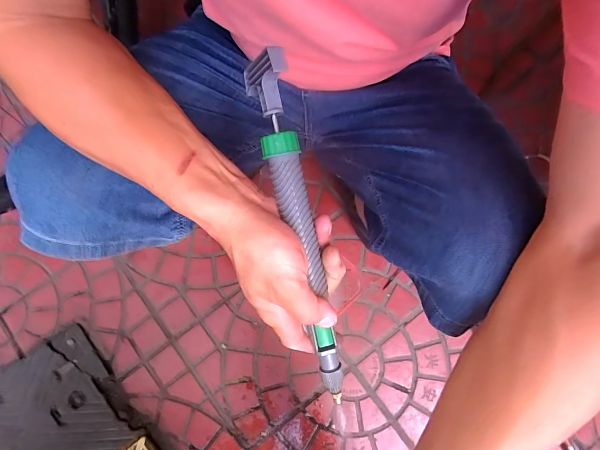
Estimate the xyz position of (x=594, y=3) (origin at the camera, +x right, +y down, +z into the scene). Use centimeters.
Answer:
(14.5, -11.0, 17.0)

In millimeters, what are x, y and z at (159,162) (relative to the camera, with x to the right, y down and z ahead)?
(-109, -49, 266)

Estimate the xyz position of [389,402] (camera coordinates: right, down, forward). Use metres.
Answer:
(0.169, 0.337, 0.650)

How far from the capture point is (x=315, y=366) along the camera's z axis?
0.66m

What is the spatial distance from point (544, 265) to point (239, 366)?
0.57 metres

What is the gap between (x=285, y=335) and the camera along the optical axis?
0.989ft

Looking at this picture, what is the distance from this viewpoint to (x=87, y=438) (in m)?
0.62

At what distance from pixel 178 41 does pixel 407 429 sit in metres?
0.73

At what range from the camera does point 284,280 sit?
9.87 inches

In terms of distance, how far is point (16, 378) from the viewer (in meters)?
0.63

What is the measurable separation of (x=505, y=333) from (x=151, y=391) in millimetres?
631

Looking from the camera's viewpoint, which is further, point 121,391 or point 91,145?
point 121,391

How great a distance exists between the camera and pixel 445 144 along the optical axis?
1.087 feet

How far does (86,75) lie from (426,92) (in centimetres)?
34.1

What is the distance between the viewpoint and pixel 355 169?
16.24 inches

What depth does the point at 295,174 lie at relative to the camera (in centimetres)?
27.8

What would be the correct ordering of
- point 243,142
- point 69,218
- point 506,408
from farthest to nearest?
point 243,142
point 69,218
point 506,408

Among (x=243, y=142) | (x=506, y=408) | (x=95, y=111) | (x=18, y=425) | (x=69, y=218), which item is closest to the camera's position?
(x=506, y=408)

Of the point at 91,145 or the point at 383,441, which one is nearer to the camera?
the point at 91,145

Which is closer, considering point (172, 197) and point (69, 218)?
point (172, 197)

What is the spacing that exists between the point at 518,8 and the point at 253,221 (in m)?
0.97

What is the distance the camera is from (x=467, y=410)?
0.26 metres

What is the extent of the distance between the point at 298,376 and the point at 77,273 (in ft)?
1.60
